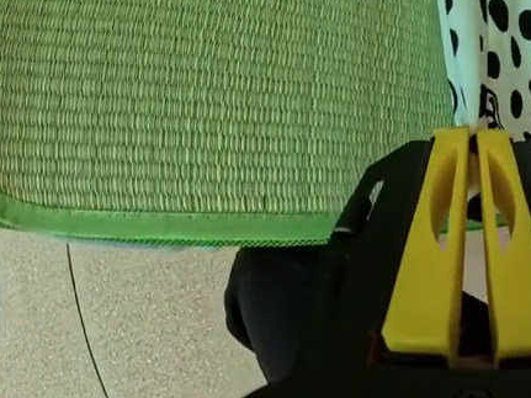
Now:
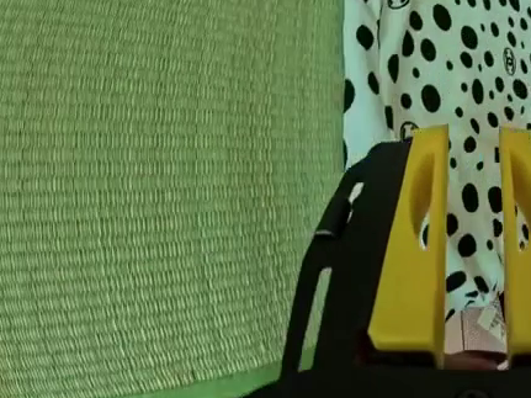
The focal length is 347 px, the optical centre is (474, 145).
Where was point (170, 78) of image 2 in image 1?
out of view
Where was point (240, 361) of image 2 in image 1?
[322, 219]
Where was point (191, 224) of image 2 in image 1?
[305, 61]
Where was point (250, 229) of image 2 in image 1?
[364, 80]
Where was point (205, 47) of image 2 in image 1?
out of view
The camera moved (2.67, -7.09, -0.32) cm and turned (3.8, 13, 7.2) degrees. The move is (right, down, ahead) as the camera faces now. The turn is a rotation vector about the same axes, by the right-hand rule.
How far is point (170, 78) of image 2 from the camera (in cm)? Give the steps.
In image 1: out of view, so can't triangulate
Depth ≈ 16.4 cm
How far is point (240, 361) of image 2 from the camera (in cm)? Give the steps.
In image 1: (322, 219)
Lens distortion: too large to triangulate
Depth ≈ 17.0 cm
